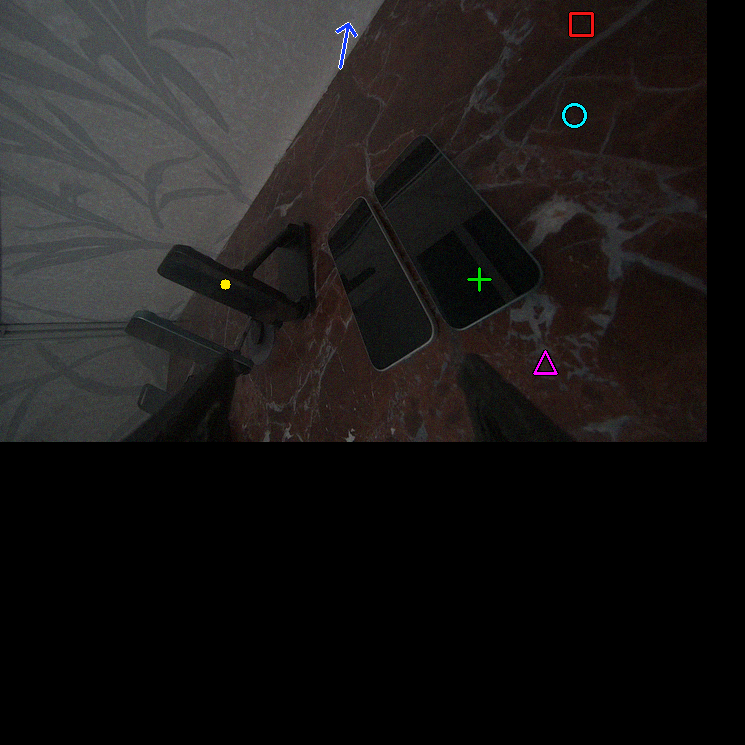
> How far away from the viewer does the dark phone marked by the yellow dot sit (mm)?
Around 257 millimeters.
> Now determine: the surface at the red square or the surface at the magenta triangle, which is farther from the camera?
The surface at the red square.
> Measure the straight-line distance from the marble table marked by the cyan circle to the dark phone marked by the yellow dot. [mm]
Around 311 millimeters.
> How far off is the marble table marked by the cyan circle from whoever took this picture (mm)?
Around 157 millimeters.
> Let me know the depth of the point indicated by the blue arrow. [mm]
Around 373 millimeters.
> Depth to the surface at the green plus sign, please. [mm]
Around 171 millimeters.
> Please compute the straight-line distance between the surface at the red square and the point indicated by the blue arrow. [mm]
Around 300 millimeters.
